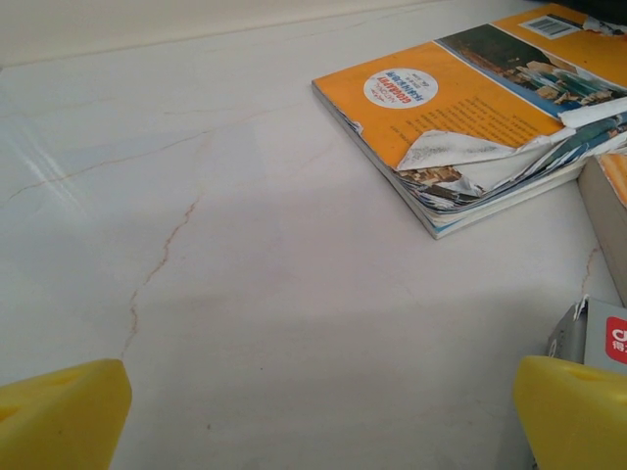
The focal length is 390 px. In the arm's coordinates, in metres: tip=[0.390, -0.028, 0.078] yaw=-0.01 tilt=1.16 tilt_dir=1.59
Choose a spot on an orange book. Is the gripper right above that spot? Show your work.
Orange book: at (461, 117)
Spot straight below the gripper: (334, 439)
Gap right in the picture ≈ 0.084 m
Gap up in the picture ≈ 0.171 m
Picture right, in the arm's axes = (cos(yaw), sin(yaw)) = (cos(-0.01), sin(-0.01)) = (1.000, -0.010)
Picture up, in the arm's axes = (-sin(yaw), cos(yaw)) = (0.010, 1.000)
Move = gap right × picture right + gap up × picture up = 0.084 × (1.000, -0.010) + 0.171 × (0.010, 1.000) = (0.086, 0.170) m
Goal = tip + move = (0.390, -0.028) + (0.086, 0.170) = (0.476, 0.142) m
Length of the move = √(0.086² + 0.170²) = 0.191 m
Lined up (within 0.02 m)? 0.191 ≥ 0.02, so no
